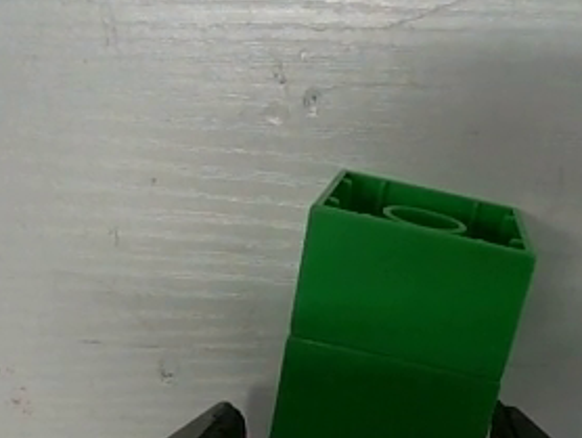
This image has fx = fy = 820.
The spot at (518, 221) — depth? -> About 12.7 cm from the camera.
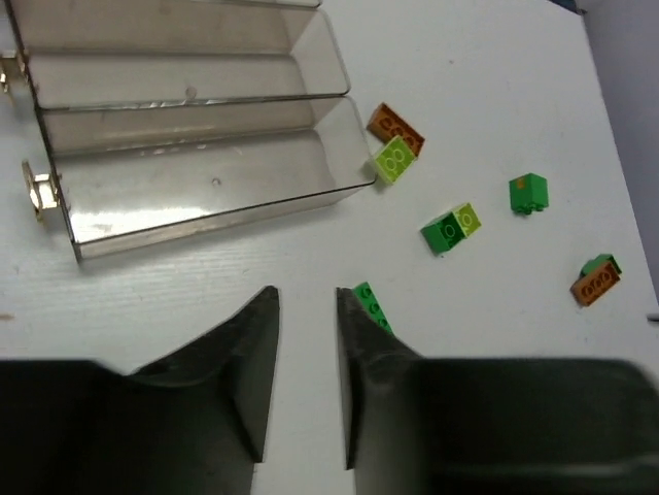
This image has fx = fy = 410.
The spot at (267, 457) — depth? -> About 30.7 cm from the camera.
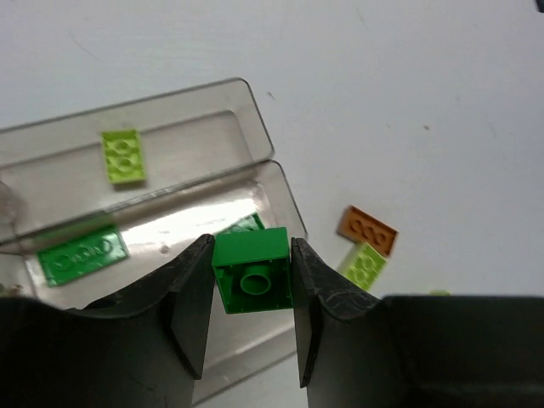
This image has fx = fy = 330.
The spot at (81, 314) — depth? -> About 4.2 cm from the camera.
